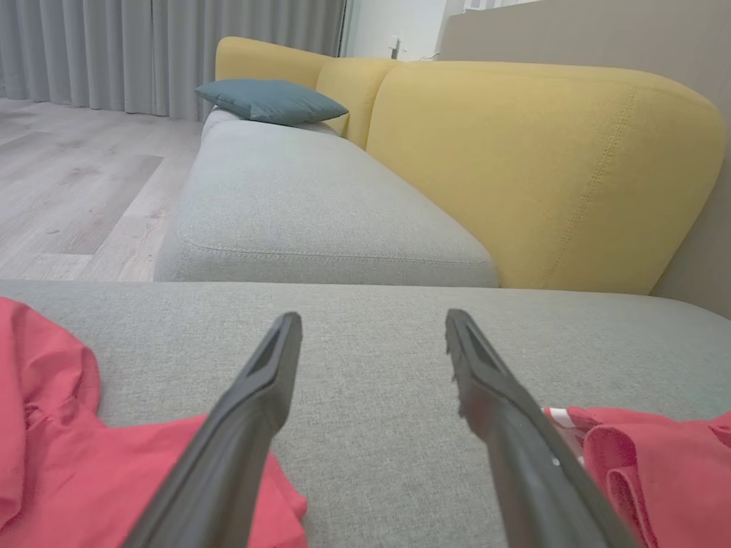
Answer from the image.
Looking through the camera, the spot at pixel 106,182 is about 5 ft away.
The camera is separated from the yellow backrest at pixel 538,167 by 2 ft.
Measured from the camera, the blue pillow at pixel 268,101 is 5 ft away.
The direct distance between the yellow backrest at pixel 538,167 and the blue pillow at pixel 268,101 works out to 4 ft.
Comparing how far the spot at pixel 157,229 and the spot at pixel 329,237 are from the camera, the farther is the spot at pixel 157,229.
